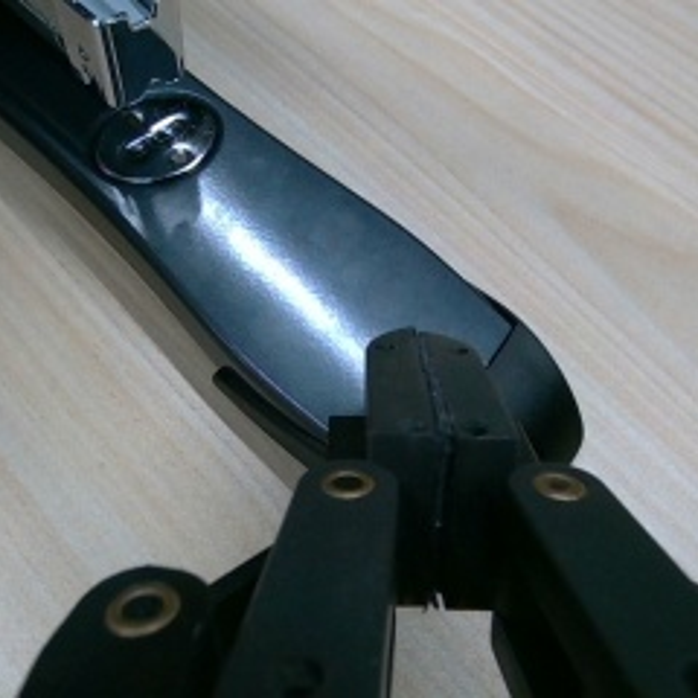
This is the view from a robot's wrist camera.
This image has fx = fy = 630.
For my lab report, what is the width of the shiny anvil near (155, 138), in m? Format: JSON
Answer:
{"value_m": 0.026}
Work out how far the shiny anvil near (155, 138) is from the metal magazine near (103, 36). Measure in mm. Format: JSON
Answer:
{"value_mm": 22}
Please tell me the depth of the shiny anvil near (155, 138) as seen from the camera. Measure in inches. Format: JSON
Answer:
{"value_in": 5.2}
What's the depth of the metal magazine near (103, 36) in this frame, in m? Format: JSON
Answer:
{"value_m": 0.117}
